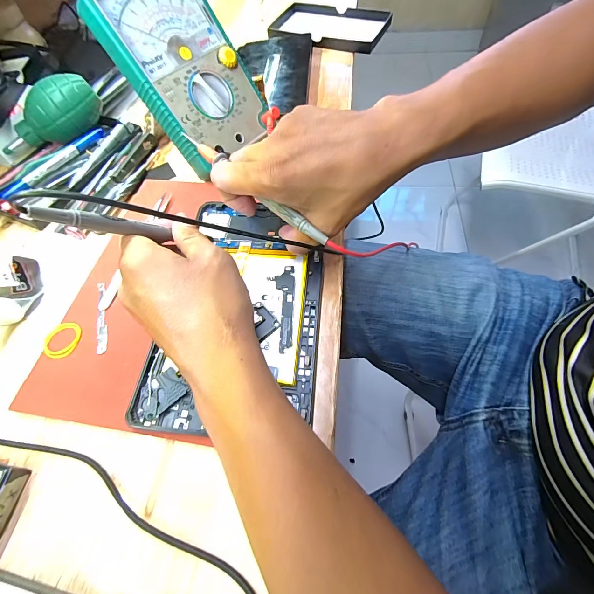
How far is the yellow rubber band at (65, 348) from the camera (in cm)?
25.2
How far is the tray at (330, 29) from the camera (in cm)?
51.6
